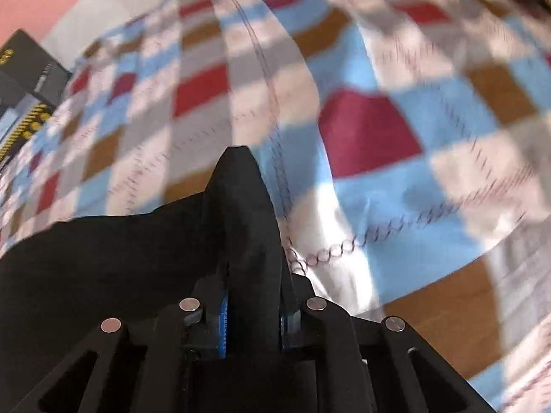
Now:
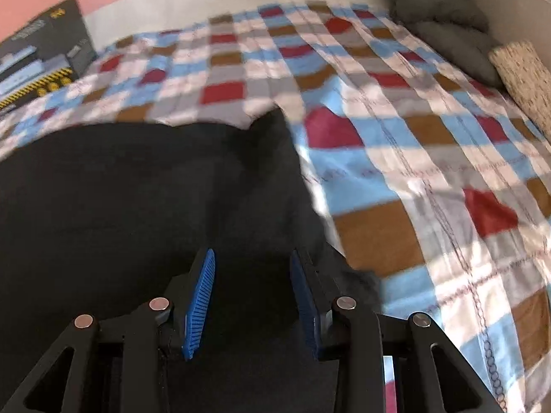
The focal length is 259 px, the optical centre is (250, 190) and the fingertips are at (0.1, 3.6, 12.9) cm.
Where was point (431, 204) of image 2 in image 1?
[527, 249]
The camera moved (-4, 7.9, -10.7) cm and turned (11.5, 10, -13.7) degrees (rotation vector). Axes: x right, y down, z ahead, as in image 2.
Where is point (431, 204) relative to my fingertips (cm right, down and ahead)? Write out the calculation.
In image 1: (527, 249)
Lens distortion: too large to triangulate
Depth by eye ≈ 20.8 cm
Right of the camera ≈ 17.8 cm
Down from the camera ≈ 1.4 cm
From the fingertips = (right, down, depth) − fingertips = (17.8, 1.4, 20.8) − (0.1, 3.6, 12.9) = (17.7, -2.2, 7.9) cm
Between the fingers? no
